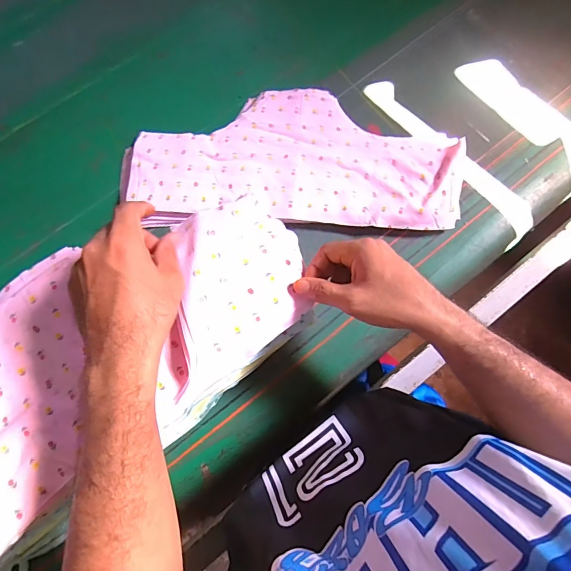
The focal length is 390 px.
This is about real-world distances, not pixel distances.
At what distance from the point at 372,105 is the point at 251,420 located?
0.508 m

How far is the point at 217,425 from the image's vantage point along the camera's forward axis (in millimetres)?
507

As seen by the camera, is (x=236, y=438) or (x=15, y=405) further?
(x=236, y=438)

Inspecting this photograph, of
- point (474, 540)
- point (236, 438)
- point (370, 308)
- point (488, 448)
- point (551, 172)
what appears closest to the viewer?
point (474, 540)

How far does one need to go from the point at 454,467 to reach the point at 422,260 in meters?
0.333

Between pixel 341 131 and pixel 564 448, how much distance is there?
0.467 metres

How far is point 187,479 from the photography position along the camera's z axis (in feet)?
1.607

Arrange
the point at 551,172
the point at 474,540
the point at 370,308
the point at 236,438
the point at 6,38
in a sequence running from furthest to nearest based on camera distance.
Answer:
the point at 6,38, the point at 551,172, the point at 236,438, the point at 370,308, the point at 474,540

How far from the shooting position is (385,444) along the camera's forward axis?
0.347 m

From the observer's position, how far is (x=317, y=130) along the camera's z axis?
0.579m

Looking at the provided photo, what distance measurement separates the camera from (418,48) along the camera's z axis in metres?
0.644

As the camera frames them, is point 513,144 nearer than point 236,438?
No

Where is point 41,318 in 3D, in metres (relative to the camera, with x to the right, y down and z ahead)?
(-0.243, 0.033, 0.390)

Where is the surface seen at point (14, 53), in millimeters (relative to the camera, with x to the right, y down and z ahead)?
(-452, -387, 653)

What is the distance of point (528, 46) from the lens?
65.1cm

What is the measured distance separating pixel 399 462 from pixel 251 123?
1.615ft

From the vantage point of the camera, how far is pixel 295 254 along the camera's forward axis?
1.347 ft

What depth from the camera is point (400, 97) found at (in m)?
0.626

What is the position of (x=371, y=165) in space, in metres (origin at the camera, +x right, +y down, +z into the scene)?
(0.123, -0.172, 0.559)

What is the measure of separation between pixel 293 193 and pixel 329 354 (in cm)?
23.1

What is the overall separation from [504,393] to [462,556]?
169 millimetres

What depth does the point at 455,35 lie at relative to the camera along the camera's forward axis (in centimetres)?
64.6

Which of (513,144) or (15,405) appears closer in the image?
(15,405)
